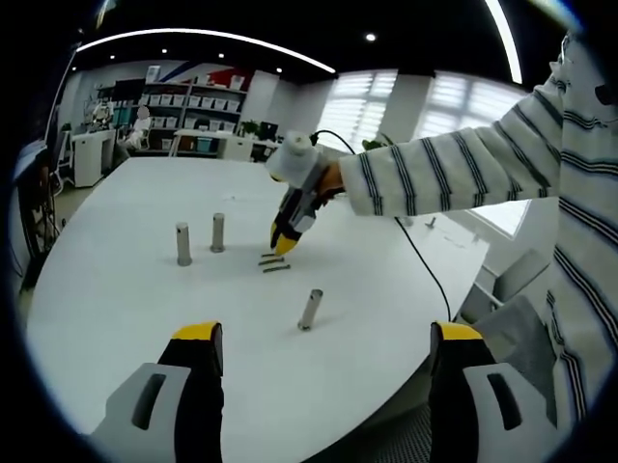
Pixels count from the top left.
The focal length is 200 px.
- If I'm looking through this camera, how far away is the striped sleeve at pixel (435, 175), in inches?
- 9.4in
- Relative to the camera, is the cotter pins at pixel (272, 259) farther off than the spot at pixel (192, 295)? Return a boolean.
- True
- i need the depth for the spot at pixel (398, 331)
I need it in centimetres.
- 28.0cm
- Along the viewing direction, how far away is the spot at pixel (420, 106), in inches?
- 86.4in
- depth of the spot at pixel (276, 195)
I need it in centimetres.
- 67.5cm
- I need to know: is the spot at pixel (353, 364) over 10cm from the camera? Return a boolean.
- True
